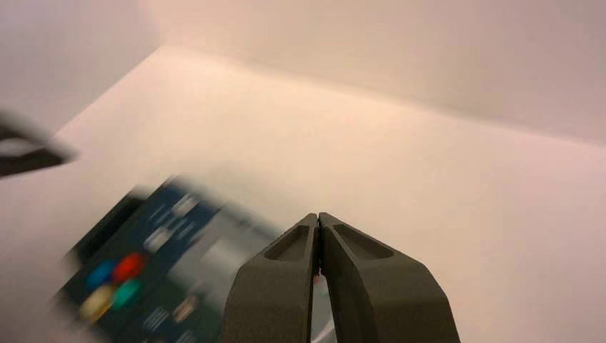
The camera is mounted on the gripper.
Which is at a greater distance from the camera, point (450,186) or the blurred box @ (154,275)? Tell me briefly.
Farther: point (450,186)

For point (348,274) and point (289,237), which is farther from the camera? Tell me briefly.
Point (289,237) is the more distant one.

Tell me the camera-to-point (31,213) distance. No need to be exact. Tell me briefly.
It's roughly 55 cm from the lens.

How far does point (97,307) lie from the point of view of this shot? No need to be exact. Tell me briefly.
That's 37 cm.

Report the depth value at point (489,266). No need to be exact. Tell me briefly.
41 cm, roughly.

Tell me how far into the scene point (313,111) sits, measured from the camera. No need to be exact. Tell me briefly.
I'd say 63 cm.

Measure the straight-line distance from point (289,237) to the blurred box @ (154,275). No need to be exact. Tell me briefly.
Roughly 35 cm.

